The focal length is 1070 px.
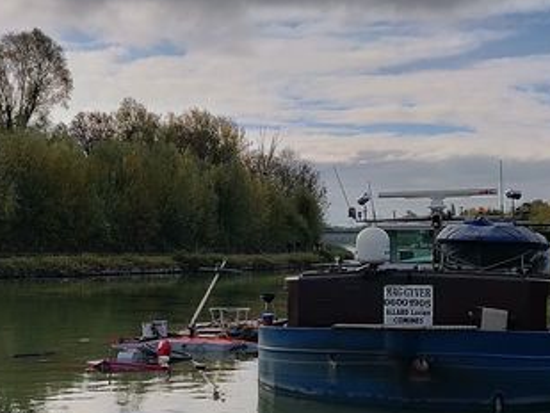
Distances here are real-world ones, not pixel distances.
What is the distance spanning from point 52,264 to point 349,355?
2024 inches

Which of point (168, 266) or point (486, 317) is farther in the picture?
point (168, 266)

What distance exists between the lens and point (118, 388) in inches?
806

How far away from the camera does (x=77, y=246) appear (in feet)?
253

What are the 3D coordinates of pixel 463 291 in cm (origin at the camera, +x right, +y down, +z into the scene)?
(320, 143, 1837)

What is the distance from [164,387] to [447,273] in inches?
247

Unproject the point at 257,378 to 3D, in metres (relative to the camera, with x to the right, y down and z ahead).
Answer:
(-0.38, 3.58, 22.44)

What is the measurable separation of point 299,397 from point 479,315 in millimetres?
3424

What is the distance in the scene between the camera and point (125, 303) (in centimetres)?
4395

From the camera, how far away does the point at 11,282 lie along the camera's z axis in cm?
6039

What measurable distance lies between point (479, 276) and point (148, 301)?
28659mm

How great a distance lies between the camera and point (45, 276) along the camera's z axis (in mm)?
65840

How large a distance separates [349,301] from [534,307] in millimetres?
3141

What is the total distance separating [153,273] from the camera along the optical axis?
74.5 metres

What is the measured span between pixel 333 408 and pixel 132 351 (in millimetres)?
6608

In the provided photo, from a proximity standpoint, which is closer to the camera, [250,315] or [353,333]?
[353,333]

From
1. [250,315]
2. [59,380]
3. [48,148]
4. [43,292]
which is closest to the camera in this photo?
[59,380]

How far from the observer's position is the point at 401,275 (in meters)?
18.3

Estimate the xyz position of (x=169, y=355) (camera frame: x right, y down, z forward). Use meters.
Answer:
(-2.44, 3.44, 24.78)

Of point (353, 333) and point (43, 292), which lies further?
point (43, 292)

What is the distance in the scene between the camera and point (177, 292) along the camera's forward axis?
52.5m

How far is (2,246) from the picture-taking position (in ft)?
237

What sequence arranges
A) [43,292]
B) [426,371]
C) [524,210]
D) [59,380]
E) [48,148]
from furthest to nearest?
[48,148] > [43,292] > [524,210] > [59,380] > [426,371]
